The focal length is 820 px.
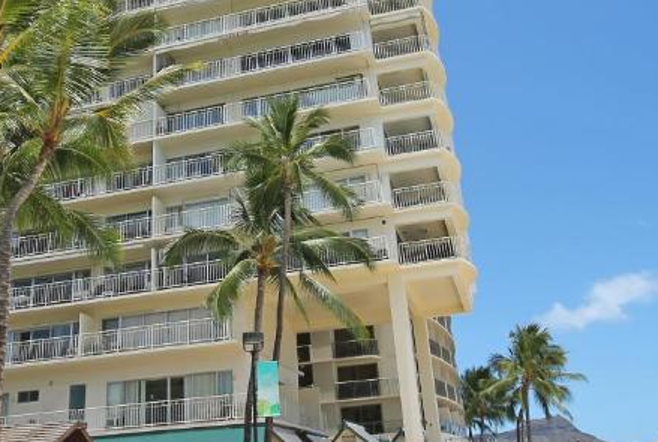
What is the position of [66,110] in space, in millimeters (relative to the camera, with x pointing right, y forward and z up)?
(-5330, 16288, 2258)

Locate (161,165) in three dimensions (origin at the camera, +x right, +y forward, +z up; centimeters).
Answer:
(-735, 3543, 245)

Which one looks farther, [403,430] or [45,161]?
[403,430]

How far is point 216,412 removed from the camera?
101ft

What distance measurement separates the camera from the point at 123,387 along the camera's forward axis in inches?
1279

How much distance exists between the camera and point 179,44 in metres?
36.3

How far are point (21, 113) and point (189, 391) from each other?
17.9 meters

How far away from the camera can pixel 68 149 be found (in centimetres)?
1874

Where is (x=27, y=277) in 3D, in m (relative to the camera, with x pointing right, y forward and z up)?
(-13.31, 35.90, -2.47)

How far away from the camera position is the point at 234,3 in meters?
37.9

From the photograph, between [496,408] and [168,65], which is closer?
[168,65]

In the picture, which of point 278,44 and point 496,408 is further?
point 496,408

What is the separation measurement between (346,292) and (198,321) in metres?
6.22

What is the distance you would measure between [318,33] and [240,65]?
377cm

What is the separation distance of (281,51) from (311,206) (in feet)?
24.9

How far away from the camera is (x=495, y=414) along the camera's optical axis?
7403 centimetres

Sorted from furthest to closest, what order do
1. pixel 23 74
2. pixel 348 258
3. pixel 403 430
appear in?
pixel 403 430, pixel 348 258, pixel 23 74

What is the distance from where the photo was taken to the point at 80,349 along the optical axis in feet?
108

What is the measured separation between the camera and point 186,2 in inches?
1465

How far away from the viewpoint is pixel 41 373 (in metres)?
33.4

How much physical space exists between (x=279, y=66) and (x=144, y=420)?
15.5 m

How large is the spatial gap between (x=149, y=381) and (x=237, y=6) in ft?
57.6

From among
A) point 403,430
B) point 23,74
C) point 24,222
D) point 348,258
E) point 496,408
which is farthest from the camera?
point 496,408
